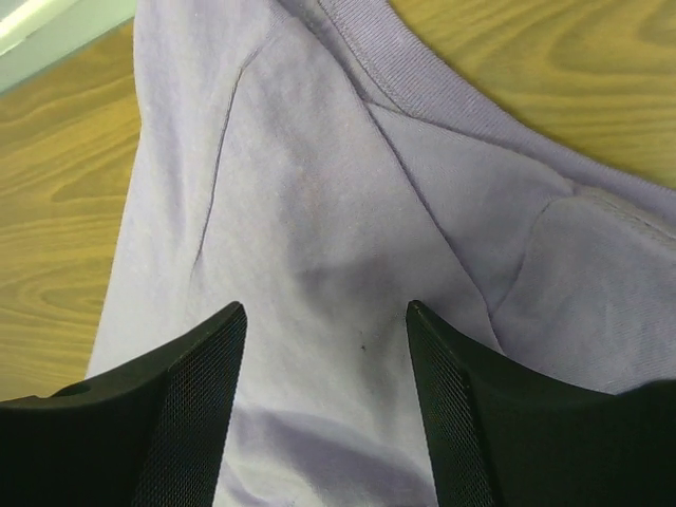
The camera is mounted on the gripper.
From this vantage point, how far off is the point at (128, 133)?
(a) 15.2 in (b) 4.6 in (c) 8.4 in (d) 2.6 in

c

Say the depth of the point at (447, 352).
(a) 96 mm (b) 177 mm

a

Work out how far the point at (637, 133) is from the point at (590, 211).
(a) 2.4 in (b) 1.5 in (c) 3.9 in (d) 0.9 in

d

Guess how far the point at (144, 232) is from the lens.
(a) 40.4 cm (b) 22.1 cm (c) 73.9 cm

b

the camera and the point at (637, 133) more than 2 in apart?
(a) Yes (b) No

a

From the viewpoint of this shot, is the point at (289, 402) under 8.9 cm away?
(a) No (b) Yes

a

